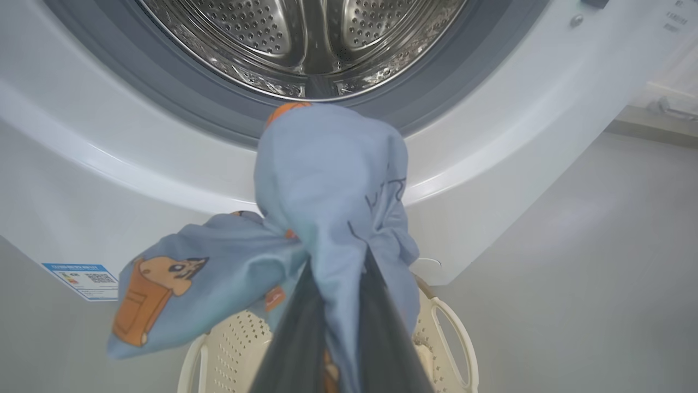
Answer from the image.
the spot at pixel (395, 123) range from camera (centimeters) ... 23.6
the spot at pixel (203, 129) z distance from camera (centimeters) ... 21.6
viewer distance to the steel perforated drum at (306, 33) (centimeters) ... 47.1
